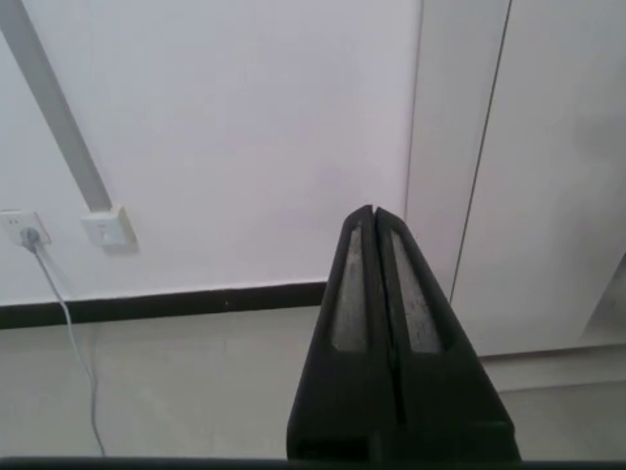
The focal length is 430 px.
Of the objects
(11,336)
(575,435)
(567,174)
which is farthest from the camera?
(11,336)

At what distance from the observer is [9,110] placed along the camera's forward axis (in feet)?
1.813

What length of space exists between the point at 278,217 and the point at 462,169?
340 millimetres

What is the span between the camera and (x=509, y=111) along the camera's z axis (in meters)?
0.343

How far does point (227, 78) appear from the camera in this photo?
1.780 feet

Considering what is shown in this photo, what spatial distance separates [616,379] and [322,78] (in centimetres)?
66.4

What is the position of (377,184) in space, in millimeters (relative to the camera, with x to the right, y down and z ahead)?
(97, -76, 642)

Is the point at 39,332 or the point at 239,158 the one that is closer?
the point at 239,158

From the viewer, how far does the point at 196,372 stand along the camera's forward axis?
706mm

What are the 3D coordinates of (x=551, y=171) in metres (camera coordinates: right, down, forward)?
(0.223, -0.060, 0.385)

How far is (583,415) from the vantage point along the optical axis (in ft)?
2.044

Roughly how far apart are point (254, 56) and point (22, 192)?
0.386 metres

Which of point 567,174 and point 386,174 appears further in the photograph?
point 386,174

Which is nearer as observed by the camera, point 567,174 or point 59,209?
point 567,174

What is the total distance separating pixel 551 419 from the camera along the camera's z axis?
2.038 ft

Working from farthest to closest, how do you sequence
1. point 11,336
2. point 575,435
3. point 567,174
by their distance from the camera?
point 11,336 > point 575,435 > point 567,174

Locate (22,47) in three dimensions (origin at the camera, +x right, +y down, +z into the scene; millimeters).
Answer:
(-328, -212, 498)

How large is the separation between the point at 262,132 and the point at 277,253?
0.698 feet

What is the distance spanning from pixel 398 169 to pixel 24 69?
0.484 metres

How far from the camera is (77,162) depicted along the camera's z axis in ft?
1.917

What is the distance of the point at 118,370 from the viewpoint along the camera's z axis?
2.348 feet

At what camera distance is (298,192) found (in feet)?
2.112

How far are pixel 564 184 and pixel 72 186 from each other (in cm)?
62.3
